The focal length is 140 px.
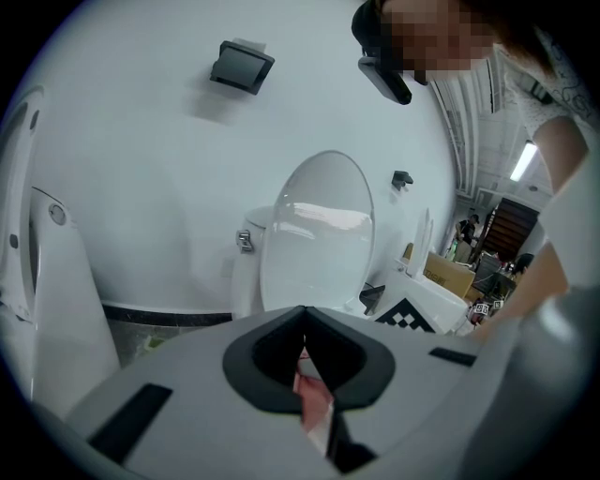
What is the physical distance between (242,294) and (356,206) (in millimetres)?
369

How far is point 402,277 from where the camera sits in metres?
0.925

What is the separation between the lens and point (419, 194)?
4.033 feet

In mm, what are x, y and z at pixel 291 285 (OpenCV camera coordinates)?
(-23, 104, 303)

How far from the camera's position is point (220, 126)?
0.355 metres

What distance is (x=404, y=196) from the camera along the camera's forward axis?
41.73 inches

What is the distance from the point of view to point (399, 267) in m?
0.961

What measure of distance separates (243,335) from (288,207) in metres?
0.231

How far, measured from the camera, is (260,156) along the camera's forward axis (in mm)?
455

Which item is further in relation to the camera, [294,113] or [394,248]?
[394,248]

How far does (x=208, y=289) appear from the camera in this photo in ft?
1.726

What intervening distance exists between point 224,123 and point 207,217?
330 millimetres

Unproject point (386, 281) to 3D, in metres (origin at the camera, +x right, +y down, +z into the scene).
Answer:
(0.694, 0.355, 1.029)

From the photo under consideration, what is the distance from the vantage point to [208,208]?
43.5 cm

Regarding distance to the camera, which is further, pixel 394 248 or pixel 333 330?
pixel 394 248

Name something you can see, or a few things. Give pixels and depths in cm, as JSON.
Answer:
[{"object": "raised lid", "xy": [314, 234], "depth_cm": 31.6}]

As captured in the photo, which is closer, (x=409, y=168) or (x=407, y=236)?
(x=409, y=168)

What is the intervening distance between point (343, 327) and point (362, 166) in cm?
84.1
